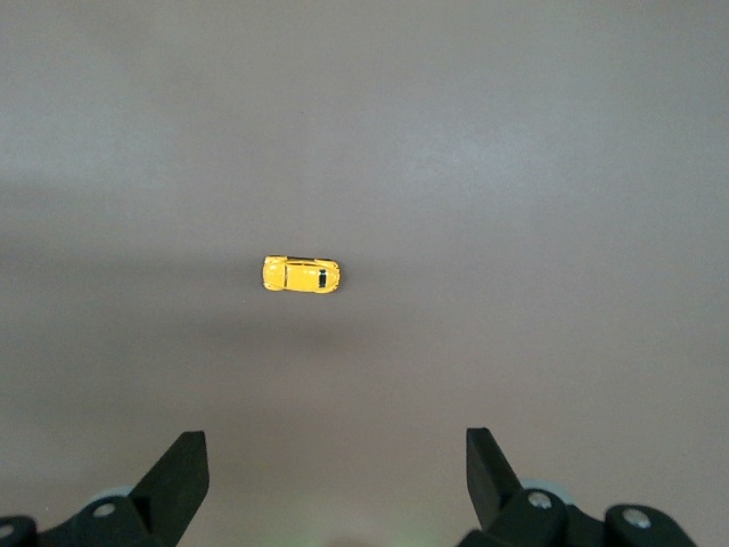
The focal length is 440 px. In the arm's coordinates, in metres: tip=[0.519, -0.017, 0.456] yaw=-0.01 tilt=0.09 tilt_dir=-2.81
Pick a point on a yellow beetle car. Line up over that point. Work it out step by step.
Yellow beetle car: pixel (285, 272)
Going straight down, the gripper lands at: (384, 270)
Offset right in the image: about -0.130 m
Offset up in the image: about 0.001 m
Image right, in the arm's axes = (cos(yaw), sin(yaw)) = (cos(-0.01), sin(-0.01)) = (1.000, -0.010)
Image up, in the arm's axes = (-sin(yaw), cos(yaw)) = (0.010, 1.000)
Move = offset right * image right + offset up * image up = -0.130 * (1.000, -0.010) + 0.001 * (0.010, 1.000) = (-0.130, 0.002) m
Target = tip + move = (0.519, -0.017) + (-0.130, 0.002) = (0.389, -0.015) m
Length of the move = sqrt((-0.130)^2 + 0.002^2) = 0.130 m
Lined up already (within 0.02 m)? 0.130 >= 0.02, so no
